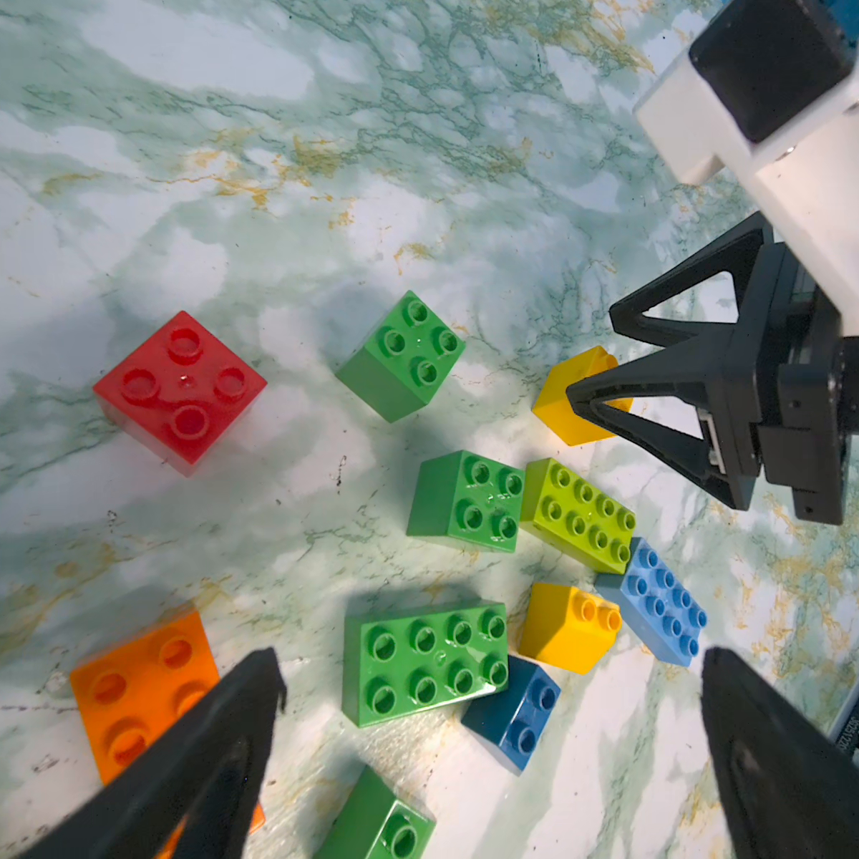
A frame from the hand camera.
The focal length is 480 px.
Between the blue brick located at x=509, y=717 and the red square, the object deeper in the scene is the blue brick.
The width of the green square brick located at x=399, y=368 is 3.1cm.
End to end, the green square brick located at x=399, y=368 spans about 4.5cm.
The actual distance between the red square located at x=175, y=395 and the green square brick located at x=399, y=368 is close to 7.2cm.
